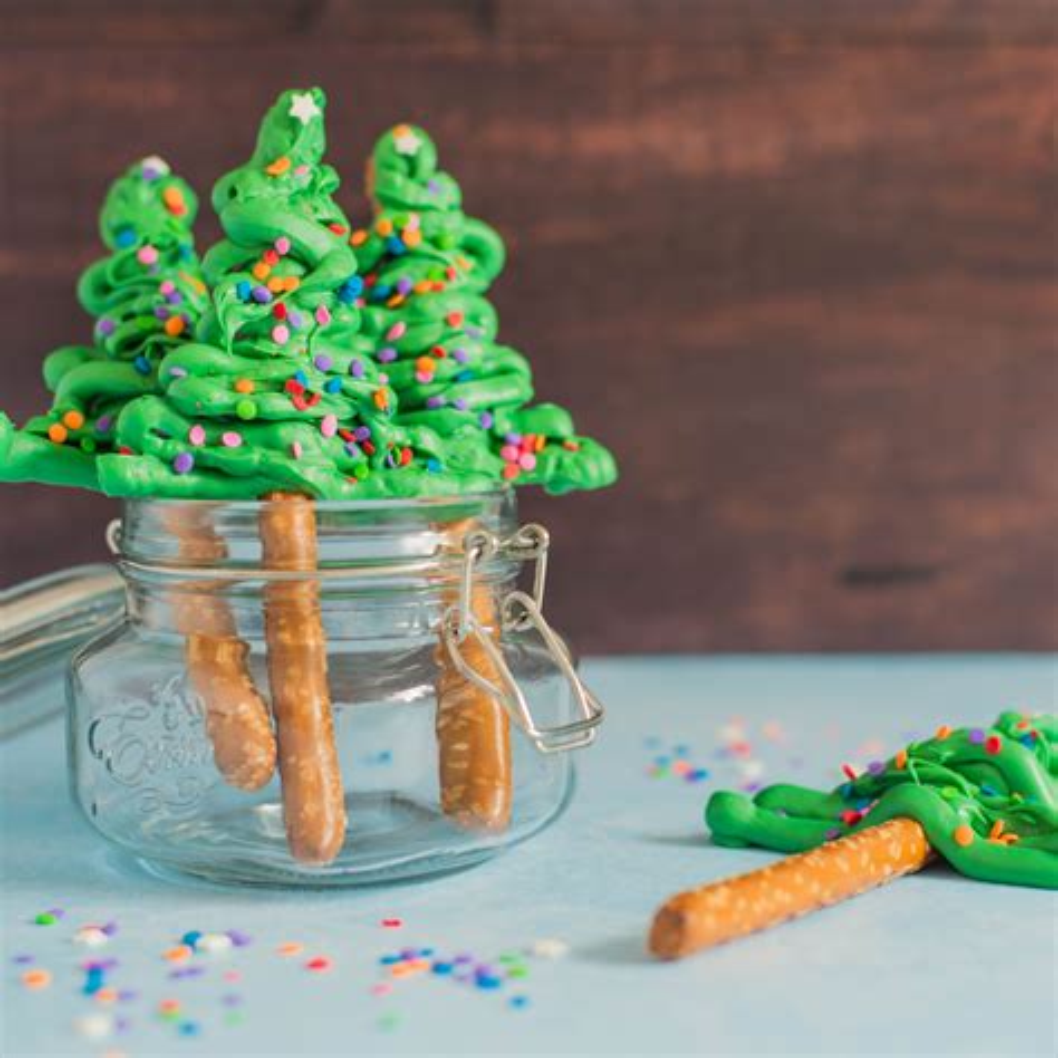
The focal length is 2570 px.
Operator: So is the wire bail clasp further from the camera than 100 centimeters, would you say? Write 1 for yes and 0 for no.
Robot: 0
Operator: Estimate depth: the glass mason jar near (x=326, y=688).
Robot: Roughly 51.6 centimeters from the viewpoint.
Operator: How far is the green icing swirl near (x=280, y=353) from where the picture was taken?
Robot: The green icing swirl near (x=280, y=353) sits about 51.5 centimeters away.
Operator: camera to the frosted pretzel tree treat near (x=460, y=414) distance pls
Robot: Roughly 54.0 centimeters from the viewpoint.
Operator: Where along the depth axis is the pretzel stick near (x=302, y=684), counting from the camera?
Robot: Depth: 50.8 centimeters.
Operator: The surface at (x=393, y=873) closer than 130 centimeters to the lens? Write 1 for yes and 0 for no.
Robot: 1
